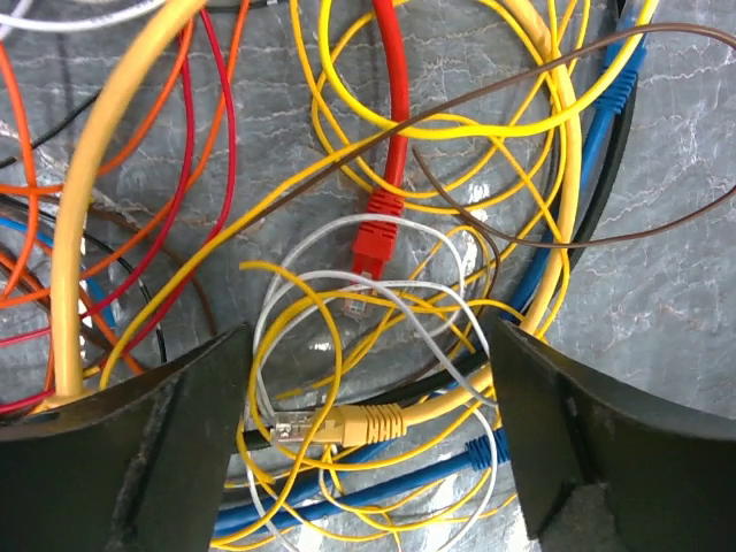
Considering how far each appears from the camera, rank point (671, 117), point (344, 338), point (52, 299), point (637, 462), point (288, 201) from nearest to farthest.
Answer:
point (637, 462) → point (52, 299) → point (288, 201) → point (344, 338) → point (671, 117)

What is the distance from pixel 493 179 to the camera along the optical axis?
0.557 feet

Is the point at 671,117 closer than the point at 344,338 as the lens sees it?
No

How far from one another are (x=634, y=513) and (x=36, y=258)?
148 millimetres

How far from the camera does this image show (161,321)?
5.50 inches

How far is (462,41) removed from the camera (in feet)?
0.500

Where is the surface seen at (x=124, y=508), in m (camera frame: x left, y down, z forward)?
(0.036, 0.033, 0.064)

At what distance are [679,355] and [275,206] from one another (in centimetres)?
22.8

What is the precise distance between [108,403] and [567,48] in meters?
0.183

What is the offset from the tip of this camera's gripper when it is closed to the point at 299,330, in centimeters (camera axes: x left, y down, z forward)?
(2.4, 0.0, 0.7)

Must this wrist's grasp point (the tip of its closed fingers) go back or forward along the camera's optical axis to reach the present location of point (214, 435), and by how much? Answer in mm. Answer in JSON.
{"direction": "back", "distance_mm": 50}

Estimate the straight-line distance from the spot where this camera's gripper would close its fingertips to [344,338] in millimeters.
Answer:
17

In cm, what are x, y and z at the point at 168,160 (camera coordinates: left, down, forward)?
(5.9, -3.4, 12.8)

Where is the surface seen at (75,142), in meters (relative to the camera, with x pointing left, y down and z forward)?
(0.080, -0.036, 0.119)

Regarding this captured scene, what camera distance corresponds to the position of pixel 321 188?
0.147 m

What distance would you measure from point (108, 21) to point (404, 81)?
8.1cm

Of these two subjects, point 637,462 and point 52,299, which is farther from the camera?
point 52,299

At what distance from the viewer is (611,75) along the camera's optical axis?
6.04 inches

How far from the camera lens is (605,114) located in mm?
170

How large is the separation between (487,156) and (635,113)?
0.248ft

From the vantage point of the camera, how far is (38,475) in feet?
0.159

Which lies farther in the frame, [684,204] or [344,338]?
[684,204]

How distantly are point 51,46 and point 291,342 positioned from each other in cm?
10.6

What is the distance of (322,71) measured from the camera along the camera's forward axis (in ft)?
0.448

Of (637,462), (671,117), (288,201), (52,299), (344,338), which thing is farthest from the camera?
(671,117)

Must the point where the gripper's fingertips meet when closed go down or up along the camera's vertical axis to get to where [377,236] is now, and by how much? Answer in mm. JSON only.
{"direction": "up", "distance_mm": 32}

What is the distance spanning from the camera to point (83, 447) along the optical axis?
5.5cm
